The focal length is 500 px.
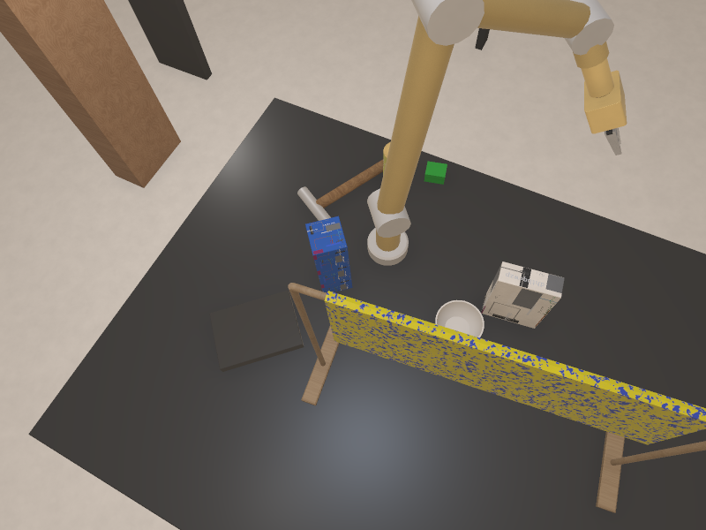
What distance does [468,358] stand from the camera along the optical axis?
63.0 cm

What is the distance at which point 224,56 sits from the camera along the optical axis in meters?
2.440

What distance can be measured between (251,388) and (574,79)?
2057 mm

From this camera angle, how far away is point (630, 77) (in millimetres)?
2259

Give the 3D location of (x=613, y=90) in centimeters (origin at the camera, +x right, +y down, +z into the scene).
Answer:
(45.9, -30.7, 88.4)

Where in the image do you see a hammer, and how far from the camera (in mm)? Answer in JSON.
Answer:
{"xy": [337, 192], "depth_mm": 1153}

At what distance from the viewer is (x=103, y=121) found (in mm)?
1789

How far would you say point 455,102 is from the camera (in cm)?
224.7

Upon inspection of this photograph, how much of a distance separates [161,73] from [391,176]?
2.004 metres

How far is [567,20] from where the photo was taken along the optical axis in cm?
73.4

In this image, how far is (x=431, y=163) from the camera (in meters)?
1.169

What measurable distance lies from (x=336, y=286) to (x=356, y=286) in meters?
0.051

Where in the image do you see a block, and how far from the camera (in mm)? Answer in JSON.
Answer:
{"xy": [435, 172], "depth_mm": 1158}

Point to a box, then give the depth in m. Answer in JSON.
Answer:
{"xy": [521, 295], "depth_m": 0.905}

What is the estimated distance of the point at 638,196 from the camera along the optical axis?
199.2 centimetres

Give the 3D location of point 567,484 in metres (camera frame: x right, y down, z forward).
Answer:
(0.380, 0.389, 0.892)

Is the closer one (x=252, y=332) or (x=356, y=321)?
(x=356, y=321)

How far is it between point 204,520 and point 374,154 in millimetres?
858

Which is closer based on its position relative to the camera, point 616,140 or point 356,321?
point 356,321

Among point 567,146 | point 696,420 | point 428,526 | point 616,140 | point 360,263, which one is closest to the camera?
point 696,420
